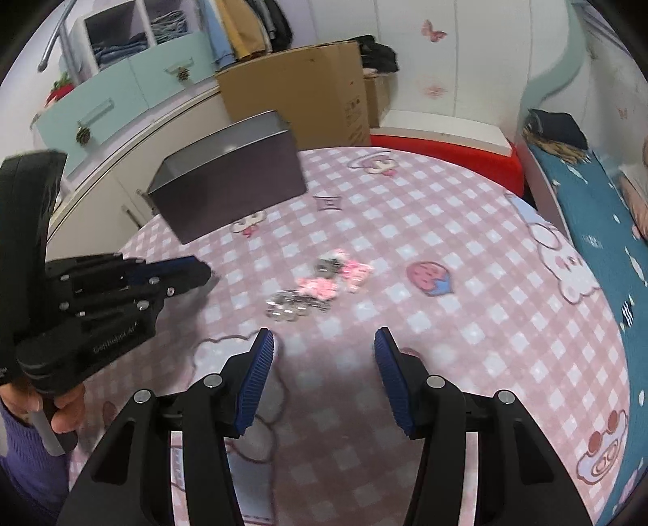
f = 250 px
Q: What's the distance from my viewpoint to pixel (486, 303)?
A: About 5.4 inches.
Q: As seen in the photo, which lies farther from the camera: pixel (267, 124) or pixel (408, 457)?
A: Pixel (267, 124).
Q: How far is pixel (394, 115) located from pixel (394, 364)?
A: About 53.2 inches.
Q: Report the depth value at pixel (394, 115).
A: About 42.9 inches.
Q: Tell me the distance from the viewpoint to pixel (209, 143).
A: About 9.4 inches.
